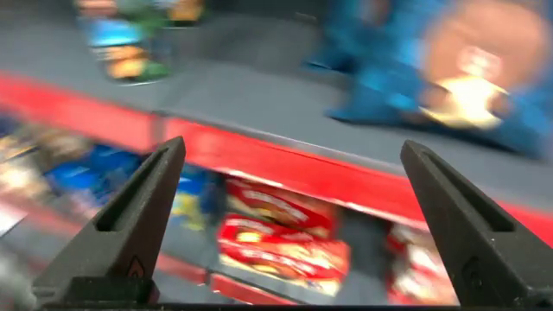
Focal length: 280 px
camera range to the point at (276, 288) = 58 cm.
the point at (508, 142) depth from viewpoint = 26 cm.
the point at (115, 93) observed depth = 32 cm.
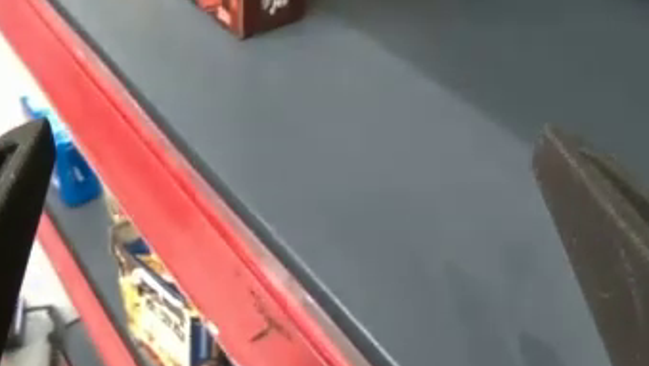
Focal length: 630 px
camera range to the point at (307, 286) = 25 cm.
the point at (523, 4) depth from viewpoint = 41 cm.
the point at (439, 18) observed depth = 39 cm.
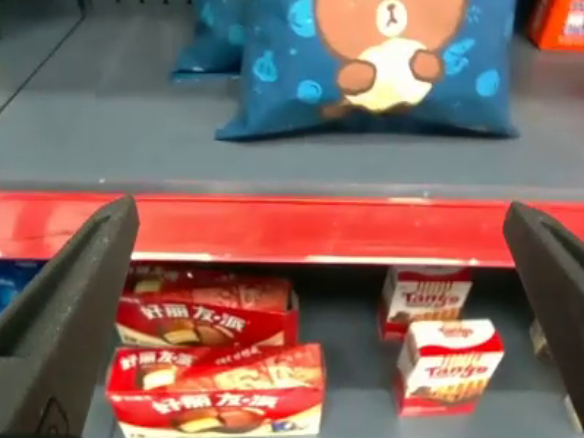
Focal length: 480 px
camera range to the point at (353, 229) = 29 cm.
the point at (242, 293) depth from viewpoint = 60 cm.
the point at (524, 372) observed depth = 65 cm.
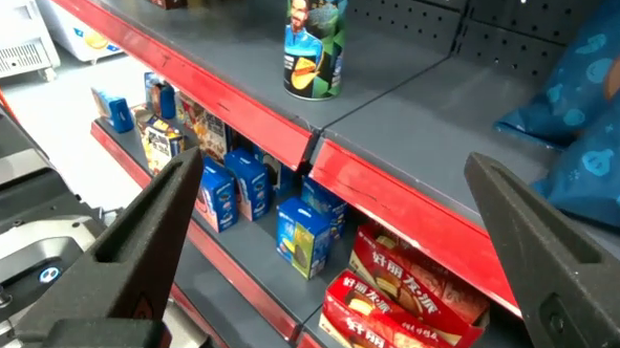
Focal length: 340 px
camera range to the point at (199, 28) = 51 cm.
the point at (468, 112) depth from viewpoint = 38 cm.
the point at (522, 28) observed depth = 43 cm.
